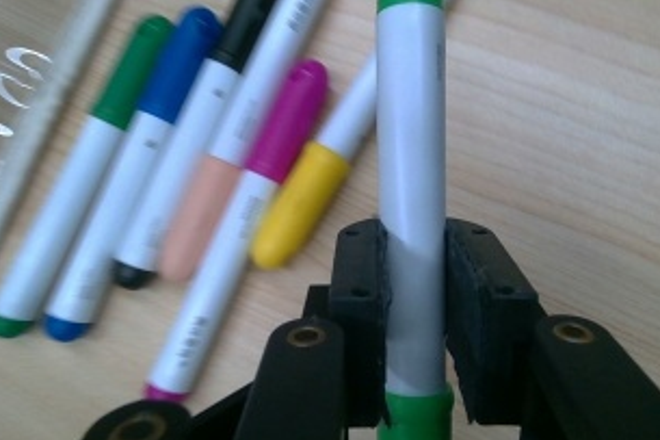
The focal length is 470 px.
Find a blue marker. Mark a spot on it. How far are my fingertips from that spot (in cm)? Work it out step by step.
Where the fingertips would meet: pixel (410, 250), depth ≈ 11.2 cm
Blue marker: pixel (78, 293), depth ≈ 17.0 cm
Ahead = object depth − fingertip depth = 17.0 − 11.2 = 5.8 cm
Right of the fingertips ≈ -11.6 cm
Down from the fingertips ≈ 1.9 cm
Total distance = √(ahead² + right² + down²) = √(5.8² + (-11.6)² + 1.9²) = 13.1 cm
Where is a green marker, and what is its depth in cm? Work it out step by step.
Location: (22, 293)
Edges: (2, 335), (159, 19)
Apparent span = √((159 − 2)² + (335 − 19)²) = 353 px
Physical span ≈ 13.2 cm
Distance = focal length × physical span ÷ apparent span = 470 × 13.2 ÷ 353 = 17.6 cm
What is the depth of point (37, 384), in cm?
18.0
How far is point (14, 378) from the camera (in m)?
0.182
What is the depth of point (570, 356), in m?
0.065
